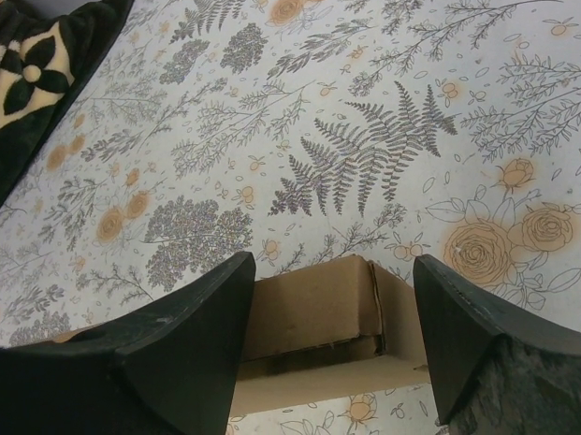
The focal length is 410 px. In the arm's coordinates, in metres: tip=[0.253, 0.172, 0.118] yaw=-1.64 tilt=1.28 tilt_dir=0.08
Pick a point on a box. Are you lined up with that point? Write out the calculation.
Box: pixel (333, 341)
Going straight down, the gripper lands at: (333, 264)
Error right in the image ≈ 0.007 m
Error up in the image ≈ -0.028 m
Image right, in the arm's axes = (cos(yaw), sin(yaw)) = (cos(-1.64), sin(-1.64)) = (-0.069, -0.998)
Image up, in the arm's axes = (-sin(yaw), cos(yaw)) = (0.998, -0.069)
Move = error right × image right + error up × image up = 0.007 × (-0.069, -0.998) + (-0.028) × (0.998, -0.069) = (-0.028, -0.005) m
New position = tip + move = (0.253, 0.172) + (-0.028, -0.005) = (0.225, 0.167) m
Length of the move = √((-0.028)² + (-0.005)²) = 0.028 m
Lined up (within 0.02 m)? 0.028 ≥ 0.02, so no
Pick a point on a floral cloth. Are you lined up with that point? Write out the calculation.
Floral cloth: pixel (479, 125)
Going straight down, the gripper lands at: (333, 264)
Error right in the image ≈ 0.049 m
Error up in the image ≈ 0.119 m
Image right, in the arm's axes = (cos(yaw), sin(yaw)) = (cos(-1.64), sin(-1.64)) = (-0.069, -0.998)
Image up, in the arm's axes = (-sin(yaw), cos(yaw)) = (0.998, -0.069)
Move = error right × image right + error up × image up = 0.049 × (-0.069, -0.998) + 0.119 × (0.998, -0.069) = (0.115, -0.057) m
New position = tip + move = (0.253, 0.172) + (0.115, -0.057) = (0.368, 0.115) m
Length of the move = √(0.115² + (-0.057)²) = 0.128 m
Lined up (within 0.02 m)? 0.128 ≥ 0.02, so no
